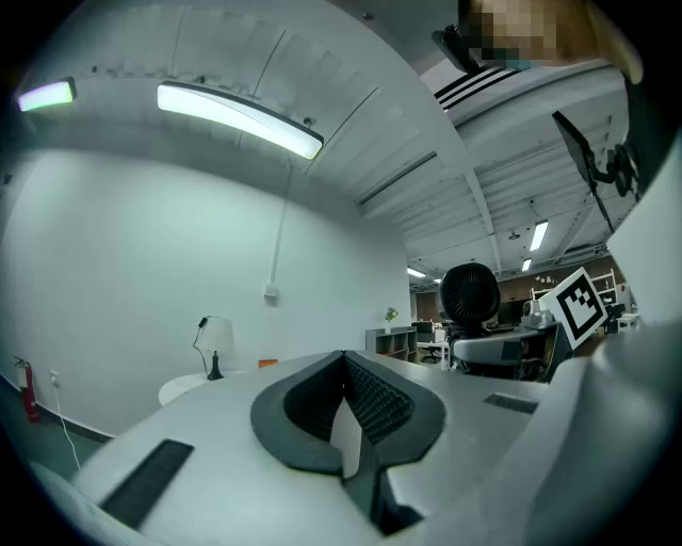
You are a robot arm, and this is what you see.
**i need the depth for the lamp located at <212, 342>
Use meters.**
0.69

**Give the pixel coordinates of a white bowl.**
no white bowl visible

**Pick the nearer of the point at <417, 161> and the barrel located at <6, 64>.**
not in this picture

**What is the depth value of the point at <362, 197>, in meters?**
1.92

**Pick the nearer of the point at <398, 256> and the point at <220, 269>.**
point at <220, 269>

